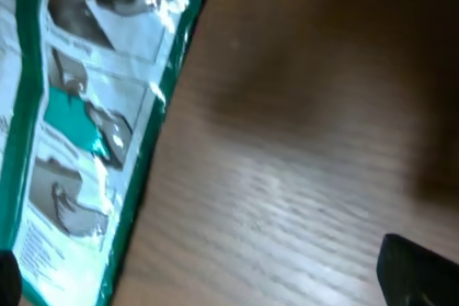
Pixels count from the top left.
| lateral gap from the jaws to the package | left 4.5 cm |
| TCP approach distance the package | 9.2 cm |
